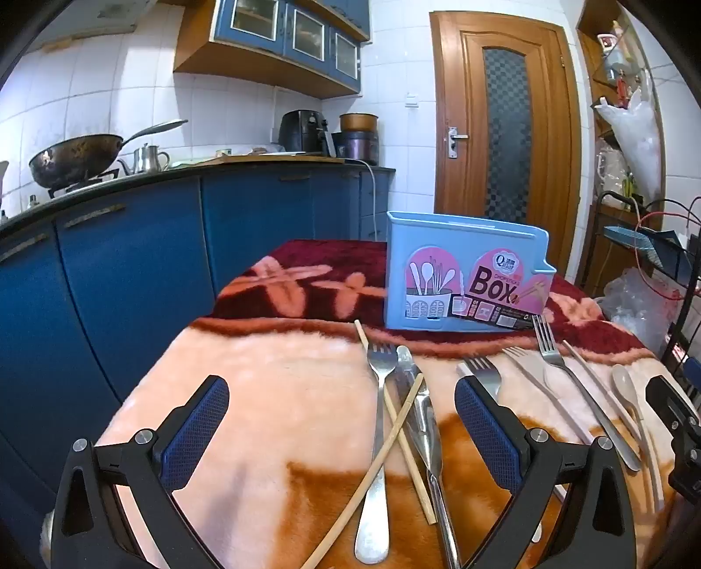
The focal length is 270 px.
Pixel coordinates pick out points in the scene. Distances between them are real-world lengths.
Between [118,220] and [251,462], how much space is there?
1.868ft

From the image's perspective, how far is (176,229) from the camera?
21.46 inches

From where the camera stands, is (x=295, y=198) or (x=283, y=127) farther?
(x=283, y=127)

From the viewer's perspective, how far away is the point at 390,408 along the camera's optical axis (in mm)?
168

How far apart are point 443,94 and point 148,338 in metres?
1.681

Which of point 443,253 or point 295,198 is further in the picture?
point 295,198

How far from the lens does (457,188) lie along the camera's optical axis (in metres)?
1.286

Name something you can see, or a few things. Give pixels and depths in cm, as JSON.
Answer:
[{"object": "metal fork", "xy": [377, 438], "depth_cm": 14.7}, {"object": "blanket-covered table", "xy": [263, 394], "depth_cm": 17.8}, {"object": "metal spoon", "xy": [418, 407], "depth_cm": 16.3}]

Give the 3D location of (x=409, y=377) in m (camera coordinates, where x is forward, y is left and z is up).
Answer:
(0.189, -0.047, -0.057)

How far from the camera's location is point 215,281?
68.8 cm

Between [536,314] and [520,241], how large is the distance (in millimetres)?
93

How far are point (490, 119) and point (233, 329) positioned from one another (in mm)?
1539

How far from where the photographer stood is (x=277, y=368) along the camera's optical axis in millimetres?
202

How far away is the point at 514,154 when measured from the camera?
1.077m

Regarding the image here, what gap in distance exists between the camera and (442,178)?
1.306 metres

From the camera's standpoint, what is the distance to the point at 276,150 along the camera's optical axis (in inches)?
46.53

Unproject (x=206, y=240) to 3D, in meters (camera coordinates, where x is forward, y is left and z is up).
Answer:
(0.630, 0.360, 0.153)

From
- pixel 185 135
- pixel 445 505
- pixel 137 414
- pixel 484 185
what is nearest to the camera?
pixel 445 505
